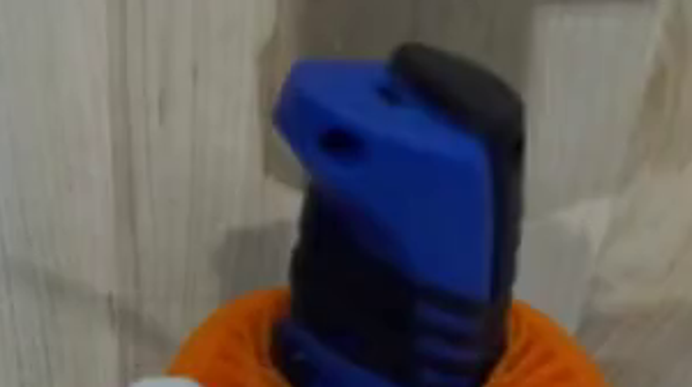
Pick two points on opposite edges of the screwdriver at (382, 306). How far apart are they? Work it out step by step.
Physical size ≈ 4.3 cm
Edges: (294, 306), (508, 306)
Size in the image = 508 - 294 = 214 px
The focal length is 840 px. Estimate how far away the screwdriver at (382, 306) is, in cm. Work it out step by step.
Distance = focal length * physical size / size in the image = 840 * 4.3 / 214 = 16.9 cm
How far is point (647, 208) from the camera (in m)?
0.24
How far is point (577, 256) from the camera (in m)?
0.24
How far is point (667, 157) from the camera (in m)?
0.23
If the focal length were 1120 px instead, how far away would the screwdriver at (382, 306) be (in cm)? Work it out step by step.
Distance = focal length * physical size / size in the image = 1120 * 4.3 / 214 = 22.5 cm
